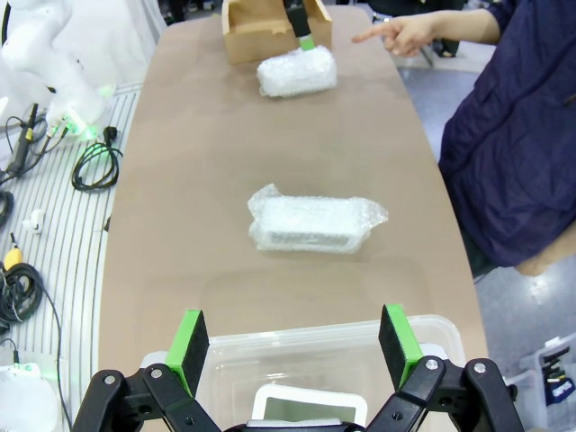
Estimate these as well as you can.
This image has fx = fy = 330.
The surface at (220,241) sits 50.4 centimetres from the camera.
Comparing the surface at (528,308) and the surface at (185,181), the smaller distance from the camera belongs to the surface at (185,181).
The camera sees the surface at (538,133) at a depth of 39.8 centimetres.
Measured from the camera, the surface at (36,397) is 44.9 centimetres away.
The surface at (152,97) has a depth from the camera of 66.8 centimetres.
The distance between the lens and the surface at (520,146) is 43.8 centimetres.
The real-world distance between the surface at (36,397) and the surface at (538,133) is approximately 103.0 centimetres.
